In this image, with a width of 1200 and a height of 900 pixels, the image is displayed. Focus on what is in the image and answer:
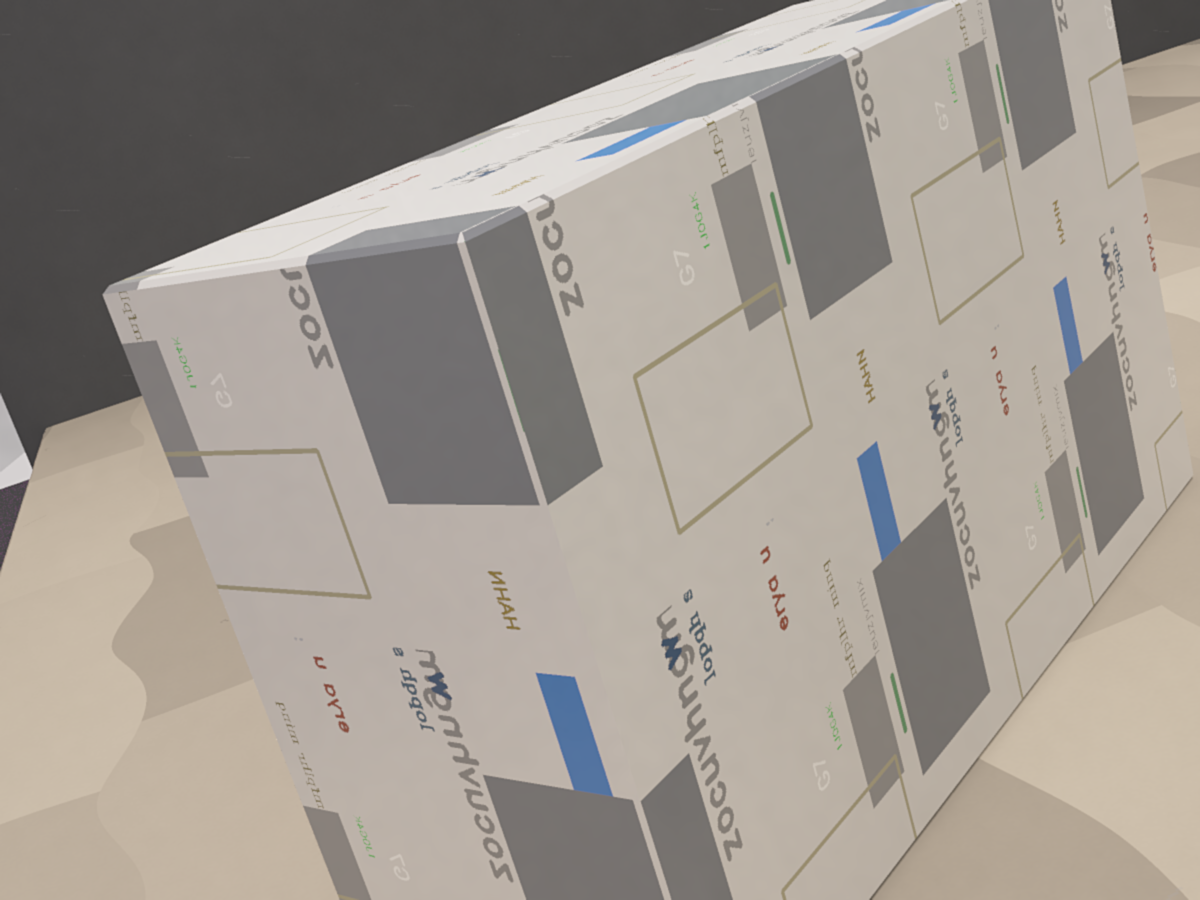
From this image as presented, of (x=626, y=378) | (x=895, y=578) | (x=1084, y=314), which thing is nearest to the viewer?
(x=626, y=378)

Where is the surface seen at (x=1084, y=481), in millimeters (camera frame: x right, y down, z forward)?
(81, 5, 259)

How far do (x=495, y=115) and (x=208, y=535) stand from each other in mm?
512

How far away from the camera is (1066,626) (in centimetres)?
25.2

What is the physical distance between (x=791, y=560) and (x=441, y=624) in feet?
0.147

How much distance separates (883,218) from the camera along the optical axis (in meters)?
0.209

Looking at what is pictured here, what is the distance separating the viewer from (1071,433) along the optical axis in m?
0.255

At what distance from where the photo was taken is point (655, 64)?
26.7 centimetres

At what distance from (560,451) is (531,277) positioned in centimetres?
1.8

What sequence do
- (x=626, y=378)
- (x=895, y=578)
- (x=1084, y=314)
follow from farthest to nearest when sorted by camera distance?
(x=1084, y=314), (x=895, y=578), (x=626, y=378)

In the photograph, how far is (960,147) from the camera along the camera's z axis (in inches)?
8.93

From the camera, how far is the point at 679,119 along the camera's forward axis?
0.185 metres

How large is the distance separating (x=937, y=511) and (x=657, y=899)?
2.95 inches

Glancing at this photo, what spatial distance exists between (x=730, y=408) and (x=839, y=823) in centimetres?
5.7

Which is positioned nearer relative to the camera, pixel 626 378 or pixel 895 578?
pixel 626 378

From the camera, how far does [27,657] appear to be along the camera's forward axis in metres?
0.391

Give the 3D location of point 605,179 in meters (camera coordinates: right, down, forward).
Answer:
(0.001, -0.029, 0.165)

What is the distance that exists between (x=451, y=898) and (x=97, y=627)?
0.228m

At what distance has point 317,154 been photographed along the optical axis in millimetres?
668

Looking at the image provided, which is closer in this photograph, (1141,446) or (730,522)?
(730,522)

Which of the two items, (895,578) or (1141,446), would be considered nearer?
(895,578)

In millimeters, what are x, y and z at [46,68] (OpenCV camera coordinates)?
(-225, -155, 631)

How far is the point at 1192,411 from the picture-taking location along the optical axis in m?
0.329
